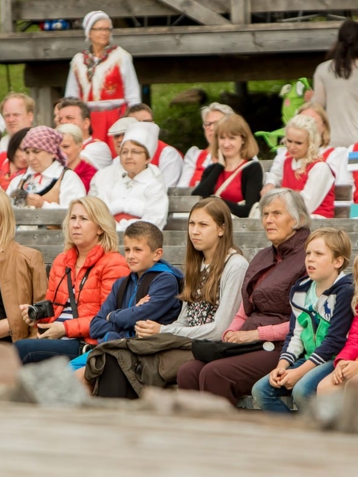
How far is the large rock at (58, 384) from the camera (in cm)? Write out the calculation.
Edges: (22, 389), (87, 389)
Real span ≈ 14.5 cm
Apparent span = 87 - 22 = 65 px
Focal length ≈ 2310 px
Distance = focal length · real span / apparent span = 2310 · 14.5 / 65 = 515.3 cm
